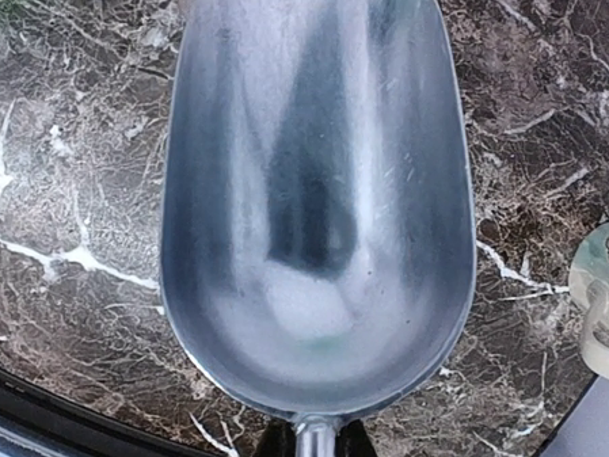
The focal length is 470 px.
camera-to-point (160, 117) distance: 23.7 centimetres
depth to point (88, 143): 23.5 centimetres
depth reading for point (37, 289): 25.7 centimetres
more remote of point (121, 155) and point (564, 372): point (564, 372)
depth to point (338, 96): 10.3 centimetres
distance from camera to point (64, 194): 24.2 centimetres
